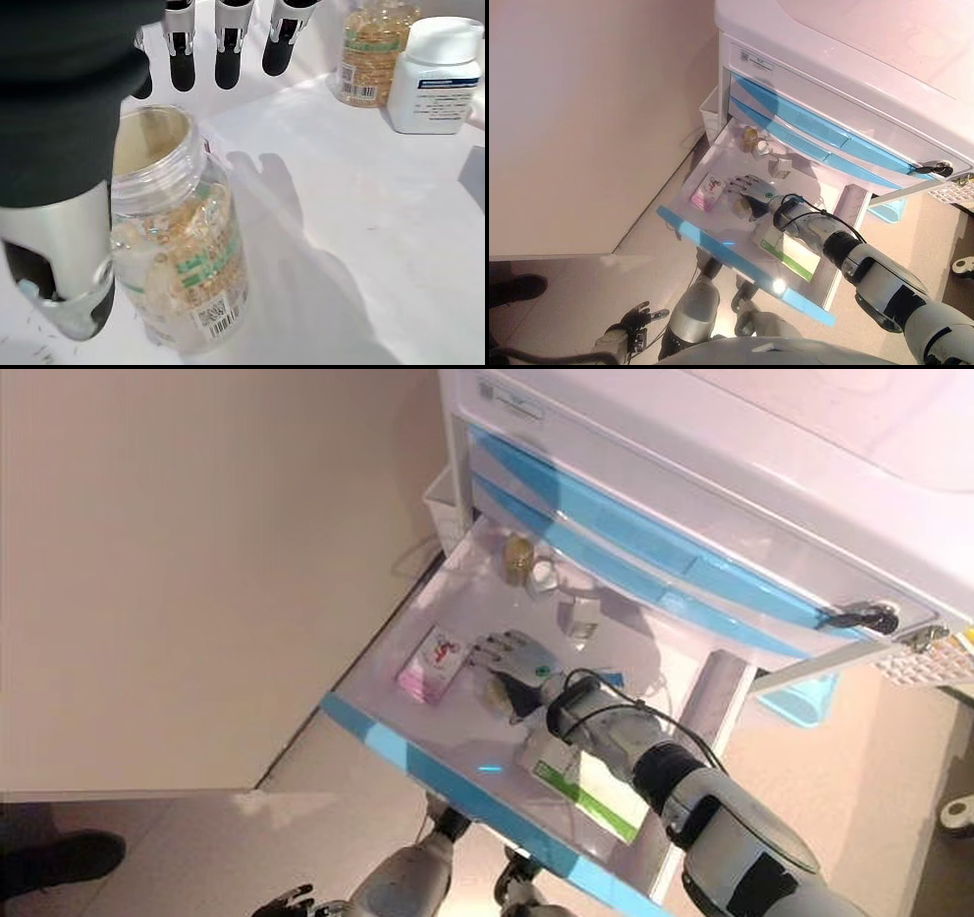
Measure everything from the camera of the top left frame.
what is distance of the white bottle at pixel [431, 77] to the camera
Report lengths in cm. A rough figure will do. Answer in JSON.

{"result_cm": 19}

